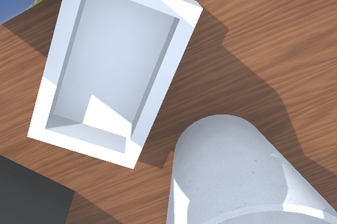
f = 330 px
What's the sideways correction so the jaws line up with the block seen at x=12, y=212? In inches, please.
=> Left 3.2 inches
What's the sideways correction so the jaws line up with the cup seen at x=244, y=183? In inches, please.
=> Right 1.0 inches
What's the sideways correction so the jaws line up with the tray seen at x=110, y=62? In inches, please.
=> Left 1.2 inches
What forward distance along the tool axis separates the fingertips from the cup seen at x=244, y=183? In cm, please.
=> Roughly 1.8 centimeters
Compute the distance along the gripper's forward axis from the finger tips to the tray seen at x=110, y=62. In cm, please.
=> Roughly 8.7 centimeters
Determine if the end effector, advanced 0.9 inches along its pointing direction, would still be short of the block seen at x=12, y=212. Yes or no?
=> Yes
